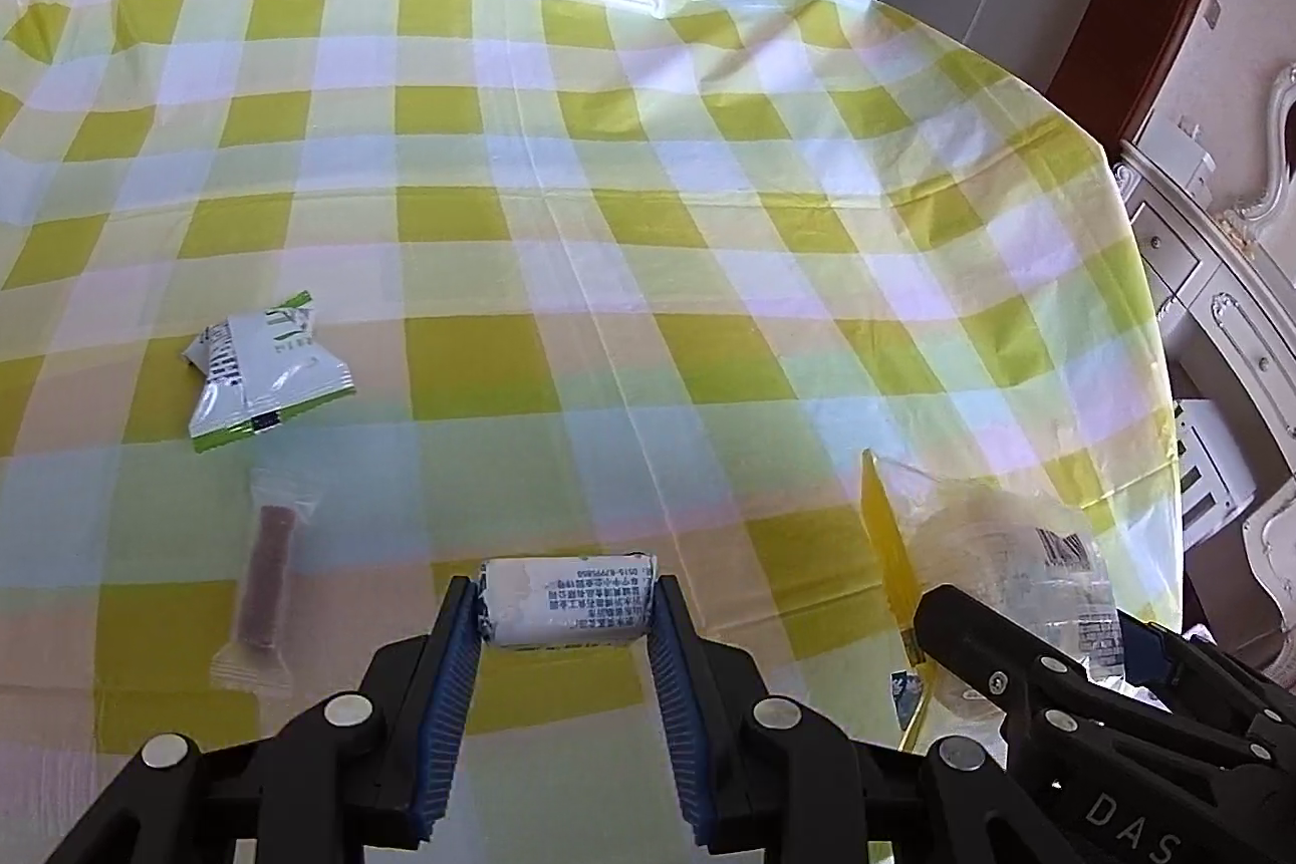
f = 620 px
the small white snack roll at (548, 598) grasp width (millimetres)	16
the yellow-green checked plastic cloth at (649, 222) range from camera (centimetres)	33.2
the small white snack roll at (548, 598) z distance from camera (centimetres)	11.1
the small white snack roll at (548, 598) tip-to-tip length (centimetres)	3.2
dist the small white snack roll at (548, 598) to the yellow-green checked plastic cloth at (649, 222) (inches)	10.8
